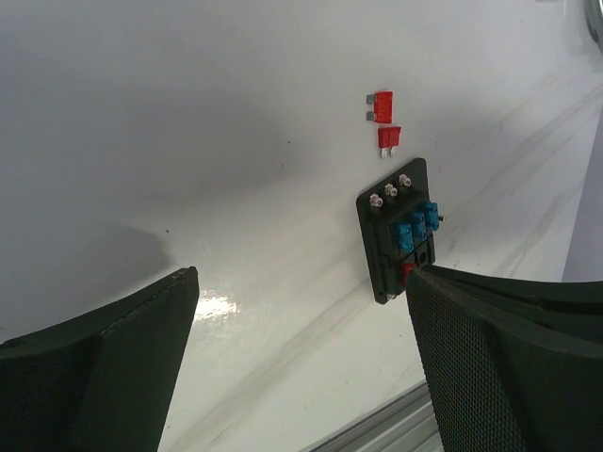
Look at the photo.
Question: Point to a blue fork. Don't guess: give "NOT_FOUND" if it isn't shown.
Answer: NOT_FOUND

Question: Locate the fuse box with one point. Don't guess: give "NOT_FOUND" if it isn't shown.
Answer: (400, 231)

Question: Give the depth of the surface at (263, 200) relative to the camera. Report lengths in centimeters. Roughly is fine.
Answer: 18 centimeters.

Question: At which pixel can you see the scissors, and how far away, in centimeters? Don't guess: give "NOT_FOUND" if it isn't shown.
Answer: NOT_FOUND

